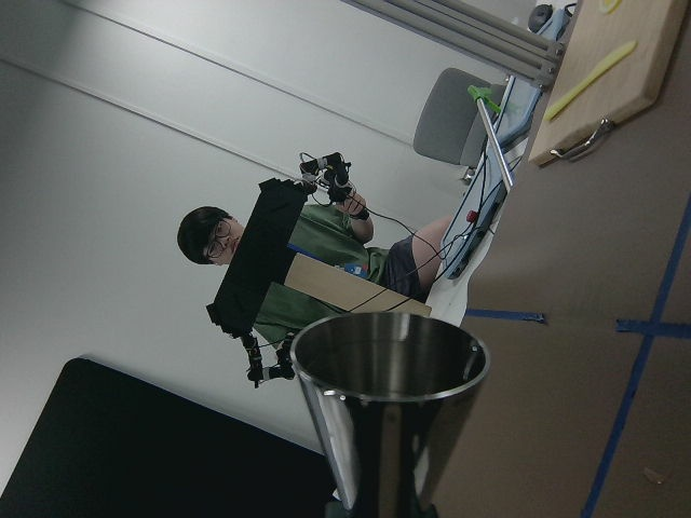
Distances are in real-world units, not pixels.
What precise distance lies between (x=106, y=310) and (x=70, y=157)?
0.811 m

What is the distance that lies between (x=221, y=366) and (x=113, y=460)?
64.4 cm

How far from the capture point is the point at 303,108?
269.7 cm

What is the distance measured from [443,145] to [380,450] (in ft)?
7.851

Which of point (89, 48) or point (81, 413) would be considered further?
point (89, 48)

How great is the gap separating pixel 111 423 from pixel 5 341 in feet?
2.200

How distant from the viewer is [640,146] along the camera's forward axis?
0.454 m

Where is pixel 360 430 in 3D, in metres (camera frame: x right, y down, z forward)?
(0.004, 0.053, 0.158)

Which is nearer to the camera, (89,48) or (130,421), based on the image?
(130,421)

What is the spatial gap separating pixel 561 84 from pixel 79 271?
97.16 inches

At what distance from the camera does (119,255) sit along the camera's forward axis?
2532 mm

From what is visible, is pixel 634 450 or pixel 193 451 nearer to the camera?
pixel 634 450

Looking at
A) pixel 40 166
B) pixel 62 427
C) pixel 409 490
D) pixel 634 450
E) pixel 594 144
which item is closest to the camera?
pixel 409 490

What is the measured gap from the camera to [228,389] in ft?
8.194

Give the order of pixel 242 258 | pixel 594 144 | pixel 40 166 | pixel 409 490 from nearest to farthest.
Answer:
pixel 409 490 < pixel 594 144 < pixel 242 258 < pixel 40 166

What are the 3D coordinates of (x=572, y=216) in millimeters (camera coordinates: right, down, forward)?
(240, -48, 531)

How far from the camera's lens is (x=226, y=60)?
2.683 meters

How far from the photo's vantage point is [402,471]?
6.29 inches

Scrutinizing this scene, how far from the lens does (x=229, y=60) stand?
105.75 inches

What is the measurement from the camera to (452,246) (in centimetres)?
125.3

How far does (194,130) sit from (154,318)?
998 mm

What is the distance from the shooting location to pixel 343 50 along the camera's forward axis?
2754mm

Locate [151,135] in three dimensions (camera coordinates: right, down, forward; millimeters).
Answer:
(-1010, -658, 2610)
